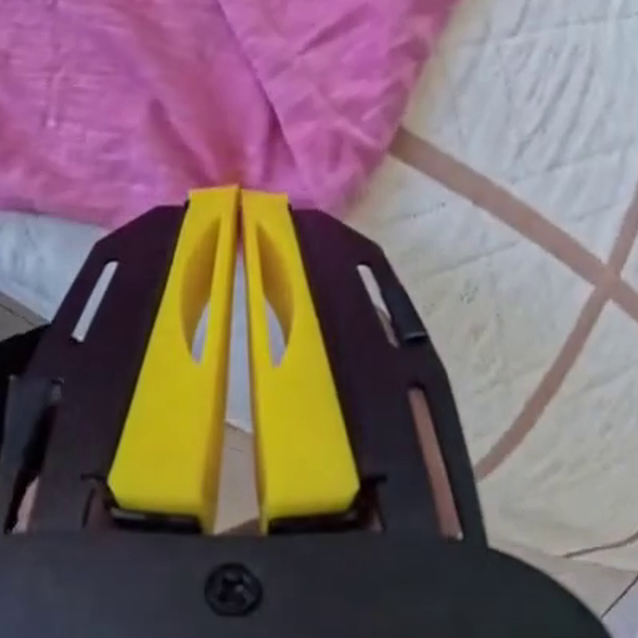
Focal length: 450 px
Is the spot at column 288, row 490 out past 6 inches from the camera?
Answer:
no
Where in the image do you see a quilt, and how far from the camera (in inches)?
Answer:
column 579, row 112, 6.9 inches
